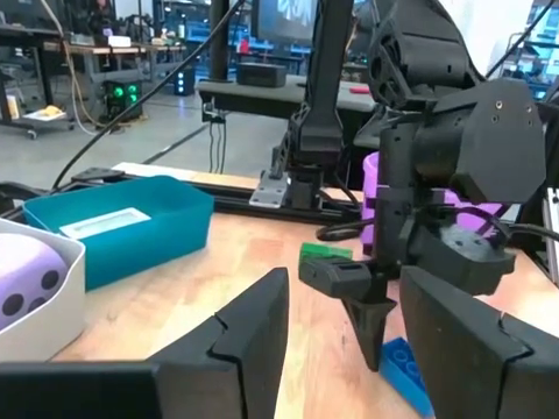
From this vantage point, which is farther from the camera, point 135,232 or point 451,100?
point 135,232

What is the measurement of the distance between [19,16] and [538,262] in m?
4.966

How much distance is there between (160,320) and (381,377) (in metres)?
0.216

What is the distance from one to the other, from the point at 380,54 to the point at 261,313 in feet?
0.887

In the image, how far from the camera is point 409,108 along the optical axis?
10.42 inches

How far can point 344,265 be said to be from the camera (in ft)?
0.881

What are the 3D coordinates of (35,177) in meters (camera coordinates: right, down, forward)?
(-1.840, -0.242, 2.975)

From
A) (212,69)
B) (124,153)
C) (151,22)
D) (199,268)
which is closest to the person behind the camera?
(199,268)

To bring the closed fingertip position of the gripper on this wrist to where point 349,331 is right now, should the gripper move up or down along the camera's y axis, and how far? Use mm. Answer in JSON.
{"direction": "down", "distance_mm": 103}

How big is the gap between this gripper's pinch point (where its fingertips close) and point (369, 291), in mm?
180

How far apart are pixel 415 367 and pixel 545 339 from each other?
0.952 ft

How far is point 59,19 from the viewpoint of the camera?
13.454ft

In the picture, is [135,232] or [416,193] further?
[135,232]

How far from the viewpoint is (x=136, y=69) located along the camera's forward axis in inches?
196.57

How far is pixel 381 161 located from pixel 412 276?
223mm

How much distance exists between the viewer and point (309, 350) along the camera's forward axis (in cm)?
35.0

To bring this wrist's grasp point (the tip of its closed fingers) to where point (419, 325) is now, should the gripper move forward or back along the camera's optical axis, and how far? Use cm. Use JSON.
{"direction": "back", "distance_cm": 2.1}

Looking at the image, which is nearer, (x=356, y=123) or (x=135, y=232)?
(x=135, y=232)

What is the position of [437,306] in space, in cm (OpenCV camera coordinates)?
(3.4, 2.1, 7.8)

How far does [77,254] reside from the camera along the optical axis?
0.342 m

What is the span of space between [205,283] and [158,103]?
5.557 m

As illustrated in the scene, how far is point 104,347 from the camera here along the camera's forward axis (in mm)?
339

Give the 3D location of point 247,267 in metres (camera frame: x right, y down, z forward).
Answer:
(-0.039, 0.072, 0.476)

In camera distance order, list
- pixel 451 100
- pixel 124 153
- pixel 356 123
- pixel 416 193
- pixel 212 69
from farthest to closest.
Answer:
1. pixel 124 153
2. pixel 212 69
3. pixel 356 123
4. pixel 416 193
5. pixel 451 100

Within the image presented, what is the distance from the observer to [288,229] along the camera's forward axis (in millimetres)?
576

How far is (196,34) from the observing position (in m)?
5.365

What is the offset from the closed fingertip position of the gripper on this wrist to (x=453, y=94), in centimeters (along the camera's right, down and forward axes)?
(9.5, -9.5, 12.9)
